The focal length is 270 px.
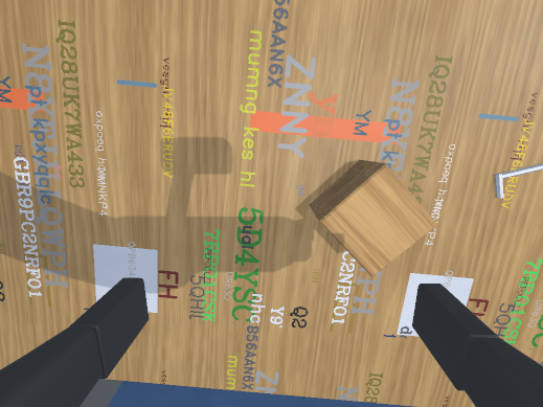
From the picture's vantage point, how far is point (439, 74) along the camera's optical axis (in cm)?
20.8

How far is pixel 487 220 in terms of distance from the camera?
0.23 m

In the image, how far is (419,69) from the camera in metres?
0.21

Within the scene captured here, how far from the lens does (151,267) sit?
23.8cm

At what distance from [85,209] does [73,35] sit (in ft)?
0.43

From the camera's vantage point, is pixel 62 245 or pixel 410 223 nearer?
pixel 410 223

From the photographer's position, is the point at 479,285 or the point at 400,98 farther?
the point at 479,285

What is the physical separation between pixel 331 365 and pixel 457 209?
180 mm

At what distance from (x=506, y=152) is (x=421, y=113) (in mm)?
76

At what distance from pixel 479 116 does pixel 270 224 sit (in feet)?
0.59

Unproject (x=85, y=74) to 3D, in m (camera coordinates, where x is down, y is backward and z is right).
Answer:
(-0.096, -0.208, -0.141)

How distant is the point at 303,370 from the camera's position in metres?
0.26

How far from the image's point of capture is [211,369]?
25.9 centimetres

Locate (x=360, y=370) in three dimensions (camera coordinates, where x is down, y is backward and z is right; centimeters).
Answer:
(16.0, -25.8, 8.4)

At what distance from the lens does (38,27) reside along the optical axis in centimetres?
20.1

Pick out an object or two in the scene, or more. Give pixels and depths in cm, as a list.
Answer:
- block (371,215): 17.4 cm
- hex key (522,172): 21.7 cm

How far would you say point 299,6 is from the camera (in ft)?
0.65

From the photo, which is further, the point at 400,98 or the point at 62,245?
the point at 62,245
